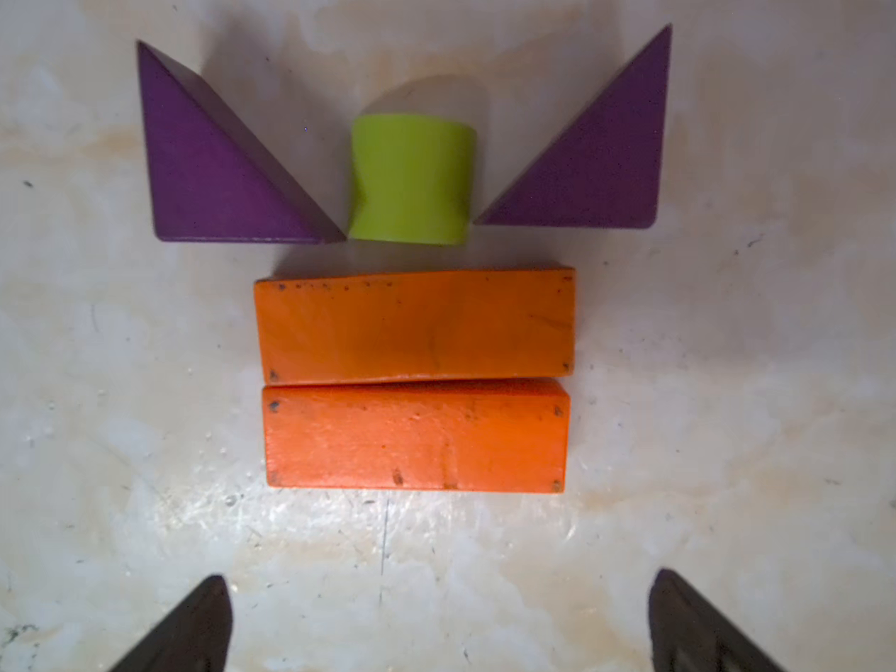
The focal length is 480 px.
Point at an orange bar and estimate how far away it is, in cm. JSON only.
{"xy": [471, 434], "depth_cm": 14.2}
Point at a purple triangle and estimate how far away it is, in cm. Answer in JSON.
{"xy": [589, 183], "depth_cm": 11.5}
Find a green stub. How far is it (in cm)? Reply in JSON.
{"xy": [409, 151], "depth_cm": 12.7}
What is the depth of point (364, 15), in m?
0.136
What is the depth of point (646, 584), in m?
0.168
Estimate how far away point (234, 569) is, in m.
0.167
